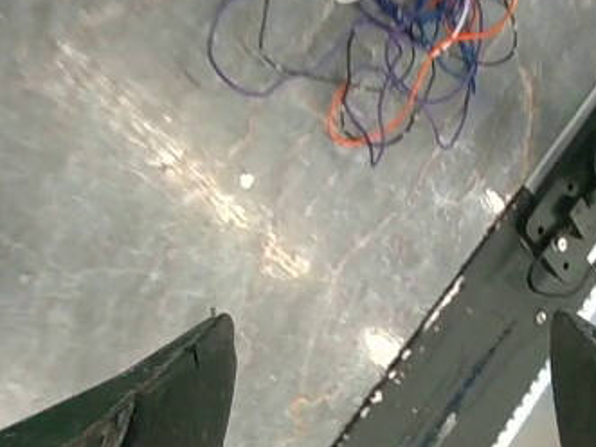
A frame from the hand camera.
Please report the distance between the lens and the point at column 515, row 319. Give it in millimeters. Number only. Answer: 476
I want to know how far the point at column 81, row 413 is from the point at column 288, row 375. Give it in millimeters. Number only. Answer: 312
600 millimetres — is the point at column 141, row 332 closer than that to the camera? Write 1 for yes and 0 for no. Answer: 1
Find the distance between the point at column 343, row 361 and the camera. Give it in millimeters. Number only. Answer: 416
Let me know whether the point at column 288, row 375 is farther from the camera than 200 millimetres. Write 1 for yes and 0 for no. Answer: 1
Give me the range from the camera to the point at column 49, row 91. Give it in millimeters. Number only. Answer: 323
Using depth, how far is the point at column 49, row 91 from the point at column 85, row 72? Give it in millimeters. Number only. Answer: 17
